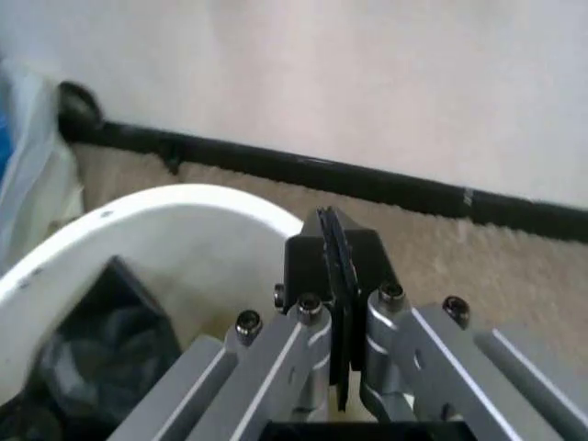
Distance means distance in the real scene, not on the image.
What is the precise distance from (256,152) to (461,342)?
1.328 ft

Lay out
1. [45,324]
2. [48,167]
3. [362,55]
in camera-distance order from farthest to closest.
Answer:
1. [48,167]
2. [362,55]
3. [45,324]

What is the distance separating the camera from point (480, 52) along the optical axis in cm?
27.4

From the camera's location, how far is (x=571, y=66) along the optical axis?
26.2cm

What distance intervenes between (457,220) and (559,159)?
0.132 meters

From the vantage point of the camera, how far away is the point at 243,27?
1.050 ft

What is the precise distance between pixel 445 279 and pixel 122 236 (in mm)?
396

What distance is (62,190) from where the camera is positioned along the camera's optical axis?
438 mm

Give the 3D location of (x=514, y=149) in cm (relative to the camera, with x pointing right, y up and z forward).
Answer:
(25.0, 6.1, 33.3)

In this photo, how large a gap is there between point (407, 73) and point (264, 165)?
228 millimetres

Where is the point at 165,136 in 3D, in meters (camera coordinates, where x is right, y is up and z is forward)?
(-0.203, 0.104, 0.483)

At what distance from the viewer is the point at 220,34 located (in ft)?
1.094

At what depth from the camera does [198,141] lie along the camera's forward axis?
471 millimetres

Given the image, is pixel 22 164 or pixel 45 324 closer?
pixel 45 324

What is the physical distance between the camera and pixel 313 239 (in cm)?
12.1

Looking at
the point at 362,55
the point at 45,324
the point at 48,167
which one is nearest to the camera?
the point at 45,324

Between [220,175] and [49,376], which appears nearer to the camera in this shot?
[49,376]

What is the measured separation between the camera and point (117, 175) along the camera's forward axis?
20.12 inches

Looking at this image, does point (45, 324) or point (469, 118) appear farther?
point (469, 118)

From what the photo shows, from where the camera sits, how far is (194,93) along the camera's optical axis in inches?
16.03

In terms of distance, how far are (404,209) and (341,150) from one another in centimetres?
12.4

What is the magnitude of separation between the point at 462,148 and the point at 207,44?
1.029ft

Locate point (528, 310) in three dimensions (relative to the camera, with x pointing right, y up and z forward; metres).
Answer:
(0.313, -0.087, 0.390)
